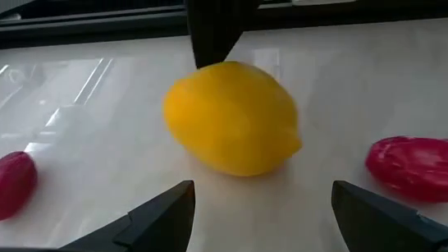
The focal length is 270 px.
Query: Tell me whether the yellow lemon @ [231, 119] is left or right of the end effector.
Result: left
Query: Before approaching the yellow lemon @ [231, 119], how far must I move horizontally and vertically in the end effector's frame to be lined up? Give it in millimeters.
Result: 14 left, 30 up
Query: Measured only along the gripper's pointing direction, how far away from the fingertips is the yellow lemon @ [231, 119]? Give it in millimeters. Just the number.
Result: 13
